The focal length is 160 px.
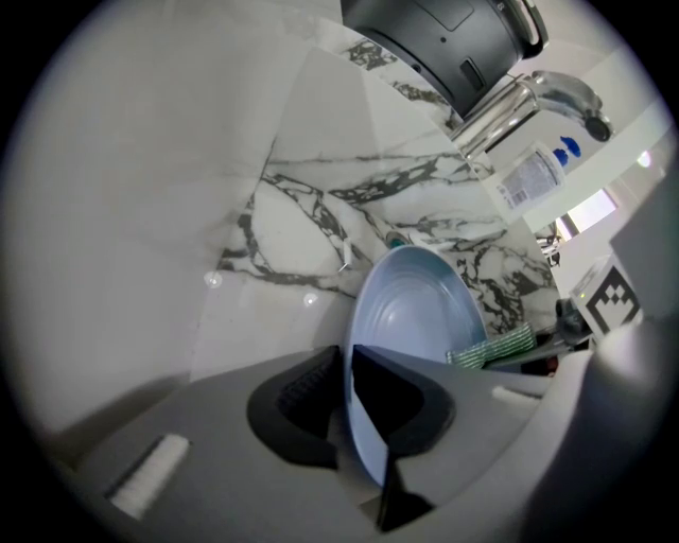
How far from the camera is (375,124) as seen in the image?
113 millimetres

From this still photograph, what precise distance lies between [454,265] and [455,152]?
0.811 ft

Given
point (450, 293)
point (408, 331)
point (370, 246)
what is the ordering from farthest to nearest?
point (450, 293), point (370, 246), point (408, 331)

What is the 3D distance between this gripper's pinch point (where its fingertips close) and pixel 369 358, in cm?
2.4

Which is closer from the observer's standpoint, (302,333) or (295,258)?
(302,333)

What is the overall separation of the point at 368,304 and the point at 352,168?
0.142 metres

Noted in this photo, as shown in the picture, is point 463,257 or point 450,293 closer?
point 450,293

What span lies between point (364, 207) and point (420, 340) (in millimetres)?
177

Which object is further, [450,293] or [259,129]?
[450,293]

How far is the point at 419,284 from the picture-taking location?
0.601 ft

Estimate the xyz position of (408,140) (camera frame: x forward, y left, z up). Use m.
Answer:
(0.123, -0.064, 0.125)

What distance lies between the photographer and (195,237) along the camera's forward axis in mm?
90

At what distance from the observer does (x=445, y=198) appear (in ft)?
0.592

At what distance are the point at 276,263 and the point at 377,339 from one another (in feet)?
0.346

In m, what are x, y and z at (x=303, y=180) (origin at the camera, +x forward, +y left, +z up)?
(0.168, 0.045, 0.103)

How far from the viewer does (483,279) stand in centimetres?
25.5

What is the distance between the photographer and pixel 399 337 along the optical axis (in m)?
0.144

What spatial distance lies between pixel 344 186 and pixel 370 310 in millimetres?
142

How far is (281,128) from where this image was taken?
0.376ft

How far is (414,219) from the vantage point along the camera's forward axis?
0.219 m

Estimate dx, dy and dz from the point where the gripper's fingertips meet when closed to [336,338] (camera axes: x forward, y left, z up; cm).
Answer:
(0.7, 1.2, 0.0)

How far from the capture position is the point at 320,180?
0.169 m

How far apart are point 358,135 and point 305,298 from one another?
15.4cm

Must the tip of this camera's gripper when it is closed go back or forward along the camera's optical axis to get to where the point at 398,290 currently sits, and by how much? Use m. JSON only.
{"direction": "forward", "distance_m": 0.049}

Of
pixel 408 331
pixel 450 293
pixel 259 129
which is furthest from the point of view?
pixel 450 293

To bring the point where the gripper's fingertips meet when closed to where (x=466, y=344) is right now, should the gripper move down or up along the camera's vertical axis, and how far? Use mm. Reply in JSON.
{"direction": "down", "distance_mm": 56}

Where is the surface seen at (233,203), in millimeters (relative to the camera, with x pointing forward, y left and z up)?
(116, 93, 57)
